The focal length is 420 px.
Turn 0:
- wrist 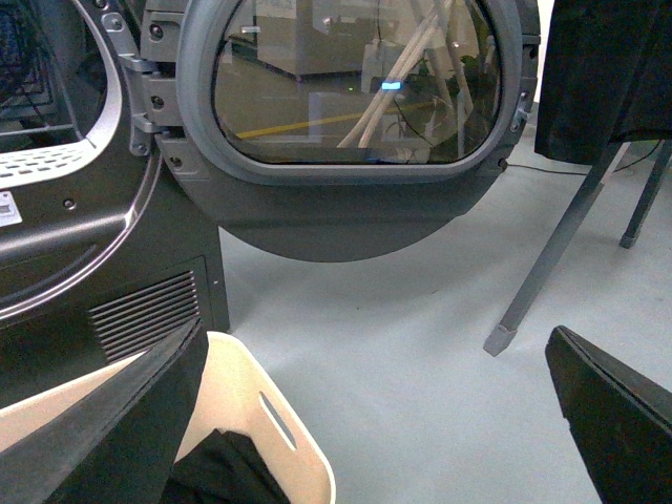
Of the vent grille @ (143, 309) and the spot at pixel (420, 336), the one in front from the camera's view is the vent grille @ (143, 309).
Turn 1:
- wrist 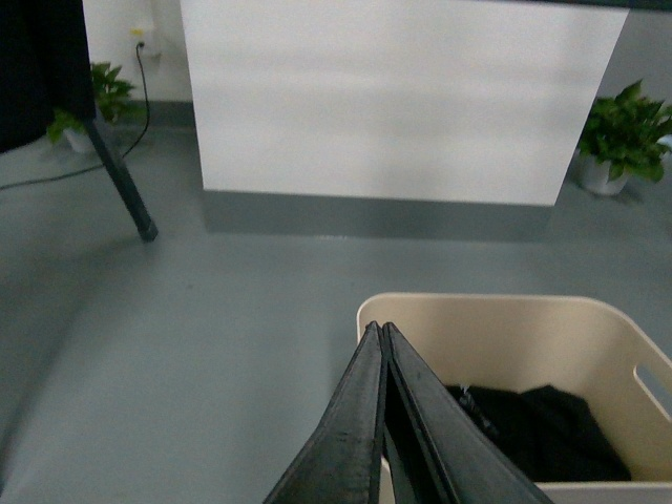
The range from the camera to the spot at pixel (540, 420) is 59.4 centimeters.
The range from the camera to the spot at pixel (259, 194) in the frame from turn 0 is 54.5 centimeters.
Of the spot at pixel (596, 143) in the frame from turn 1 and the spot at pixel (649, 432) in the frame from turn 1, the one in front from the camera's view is the spot at pixel (649, 432) in the frame from turn 1.
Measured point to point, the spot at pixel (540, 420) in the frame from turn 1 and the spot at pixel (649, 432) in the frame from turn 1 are 13.0 centimeters apart.
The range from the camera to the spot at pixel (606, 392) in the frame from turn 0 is 8.0 centimeters.
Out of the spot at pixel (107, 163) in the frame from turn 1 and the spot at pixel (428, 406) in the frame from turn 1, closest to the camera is the spot at pixel (428, 406) in the frame from turn 1.
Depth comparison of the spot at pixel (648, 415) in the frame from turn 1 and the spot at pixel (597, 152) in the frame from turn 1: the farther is the spot at pixel (597, 152) in the frame from turn 1.
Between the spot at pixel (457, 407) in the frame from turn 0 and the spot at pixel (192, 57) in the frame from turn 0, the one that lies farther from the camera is the spot at pixel (457, 407) in the frame from turn 0.
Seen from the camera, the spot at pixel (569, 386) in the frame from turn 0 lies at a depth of 9.2 centimeters.
